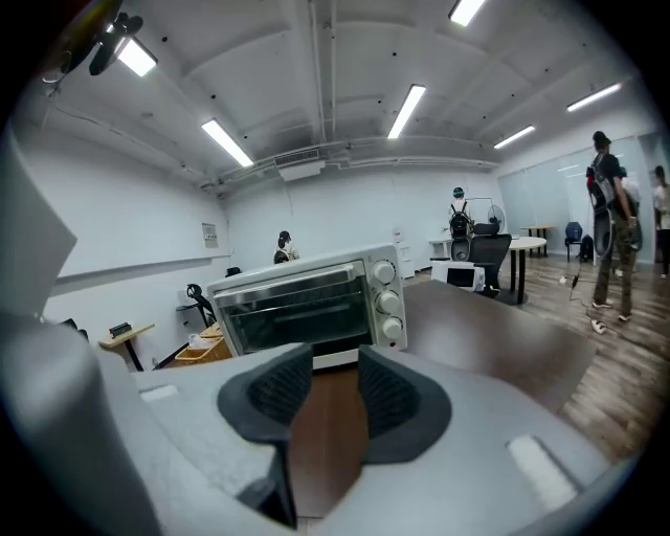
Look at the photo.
**Question:** What is the depth value of the oven at (309, 305)?
**Answer:** 1.1 feet.

**Question:** Where along the depth axis is point (196, 332), counting from the camera?
**Answer:** 7.0 feet.

**Question:** What's the depth to point (192, 218)?
**Answer:** 7.8 feet.

**Question:** What is the distance between point (333, 166) and the oven at (309, 305), measured point to point?
**Answer:** 13.6 feet.

**Question:** Check: point (333, 166) nearer than 7 feet to camera?
**Answer:** No.

**Question:** how much behind point (253, 278) is point (284, 243)
**Answer:** 7.1 feet.

**Question:** What's the distance from my viewpoint to point (329, 391)?
**Answer:** 0.9 feet.

